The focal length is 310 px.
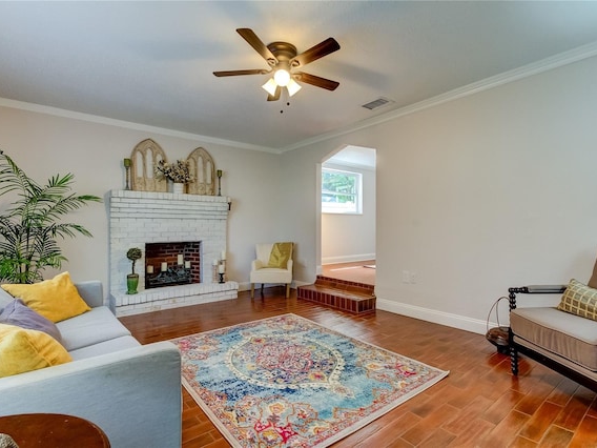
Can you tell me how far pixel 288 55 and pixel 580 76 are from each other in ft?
8.32

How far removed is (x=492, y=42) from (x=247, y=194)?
4.36 metres

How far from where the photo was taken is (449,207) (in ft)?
11.6

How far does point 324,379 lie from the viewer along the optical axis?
2360 millimetres

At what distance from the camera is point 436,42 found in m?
2.49

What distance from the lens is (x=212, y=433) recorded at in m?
1.81

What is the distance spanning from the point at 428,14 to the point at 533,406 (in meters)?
2.72

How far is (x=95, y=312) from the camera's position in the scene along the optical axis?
276 cm

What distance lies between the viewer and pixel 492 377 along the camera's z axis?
2.34 metres

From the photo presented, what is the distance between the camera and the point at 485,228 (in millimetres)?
3231

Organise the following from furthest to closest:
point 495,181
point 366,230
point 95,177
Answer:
point 366,230 > point 95,177 > point 495,181

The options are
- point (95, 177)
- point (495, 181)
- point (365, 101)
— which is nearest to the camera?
point (495, 181)

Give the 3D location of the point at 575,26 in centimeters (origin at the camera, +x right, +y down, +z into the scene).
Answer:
(209, -149, 226)

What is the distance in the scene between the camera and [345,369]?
8.22 ft

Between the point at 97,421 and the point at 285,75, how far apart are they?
243 cm

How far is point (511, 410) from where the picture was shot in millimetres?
1911

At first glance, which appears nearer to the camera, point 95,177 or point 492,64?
point 492,64

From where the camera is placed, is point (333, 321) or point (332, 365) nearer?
point (332, 365)

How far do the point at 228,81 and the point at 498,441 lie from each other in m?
3.57

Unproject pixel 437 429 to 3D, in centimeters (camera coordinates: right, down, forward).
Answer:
(81, 119, 177)

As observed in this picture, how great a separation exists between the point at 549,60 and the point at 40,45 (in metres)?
4.39

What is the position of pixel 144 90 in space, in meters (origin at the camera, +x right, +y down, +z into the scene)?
(-1.69, -1.47, 3.55)

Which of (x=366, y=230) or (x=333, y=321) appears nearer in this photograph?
(x=333, y=321)
